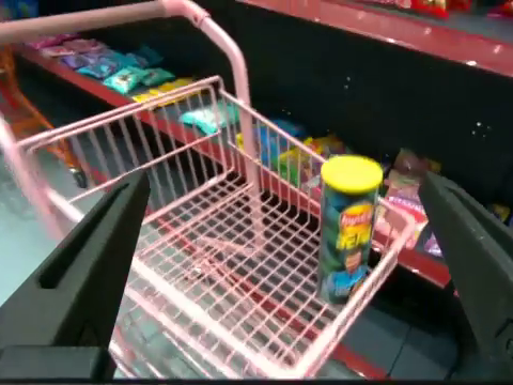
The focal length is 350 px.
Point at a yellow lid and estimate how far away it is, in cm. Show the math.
Position in the image: (352, 174)
Edge pixels: (321, 174), (383, 174)
Size in pixels = 383 - 321 = 62 px
True size ~ 7.1 cm
Depth = focal length * true size / size in pixels = 350 * 7.1 / 62 = 40.1 cm
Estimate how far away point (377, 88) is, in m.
0.905
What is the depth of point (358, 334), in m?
1.020
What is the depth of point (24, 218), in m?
1.428
